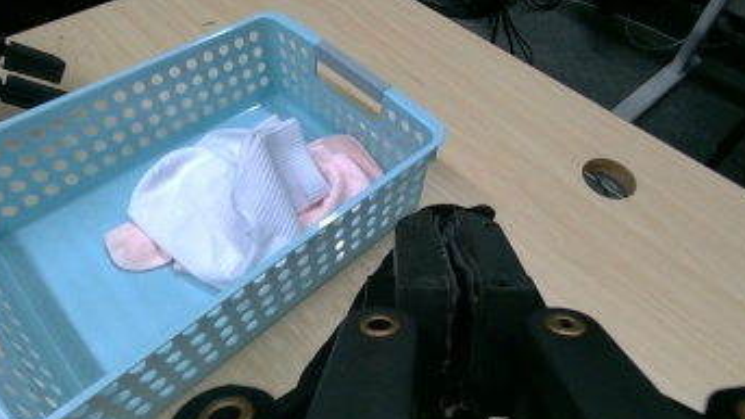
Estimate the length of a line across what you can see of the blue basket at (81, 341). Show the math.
True span ~ 21.6 cm
Edges: (67, 93), (258, 336)
Span in pixels = sqrt((258 - 67)**2 + (336 - 93)**2) = 309 px
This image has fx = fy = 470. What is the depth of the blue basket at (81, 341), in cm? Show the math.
Distance = focal length * true span / span in pixels = 470 * 21.6 / 309 = 32.9 cm
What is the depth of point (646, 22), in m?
1.710
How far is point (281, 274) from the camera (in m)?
0.285
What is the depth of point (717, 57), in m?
1.626
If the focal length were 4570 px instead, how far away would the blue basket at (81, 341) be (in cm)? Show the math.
Distance = focal length * true span / span in pixels = 4570 * 21.6 / 309 = 319.5 cm
